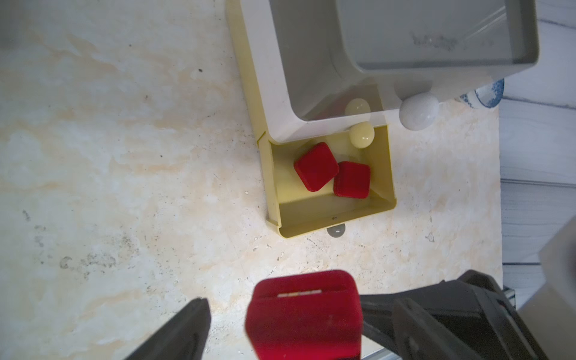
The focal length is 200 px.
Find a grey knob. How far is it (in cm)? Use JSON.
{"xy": [335, 231], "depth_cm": 32.0}
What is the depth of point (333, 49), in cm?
9.6
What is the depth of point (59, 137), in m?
0.21
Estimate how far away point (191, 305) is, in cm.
8.6
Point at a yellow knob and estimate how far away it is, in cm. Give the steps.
Location: (361, 134)
Edges: (349, 139), (374, 131)
Size in pixels = sqrt((374 - 349)**2 + (139 - 131)**2) = 26 px
True size ~ 2.8 cm
Depth = focal length * true size / size in pixels = 200 * 2.8 / 26 = 21.5 cm
